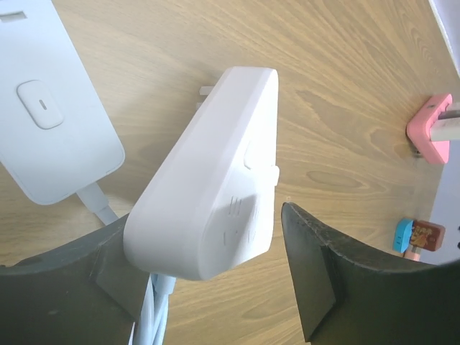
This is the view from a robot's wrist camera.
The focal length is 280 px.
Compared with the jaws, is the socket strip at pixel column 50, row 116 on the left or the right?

Left.

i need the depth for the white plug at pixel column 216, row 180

0.108 metres.

